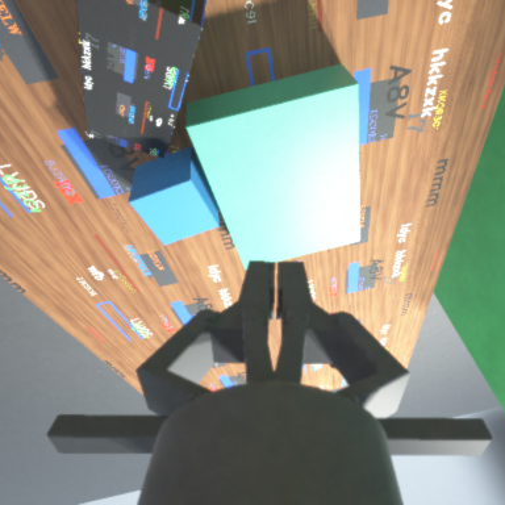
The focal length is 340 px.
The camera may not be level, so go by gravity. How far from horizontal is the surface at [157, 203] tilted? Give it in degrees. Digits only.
0
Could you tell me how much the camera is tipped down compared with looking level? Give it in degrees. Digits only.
44
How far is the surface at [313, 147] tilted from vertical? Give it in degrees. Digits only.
90
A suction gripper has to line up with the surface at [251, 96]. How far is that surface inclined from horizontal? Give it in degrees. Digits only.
90
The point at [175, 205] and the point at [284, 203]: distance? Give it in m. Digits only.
0.10
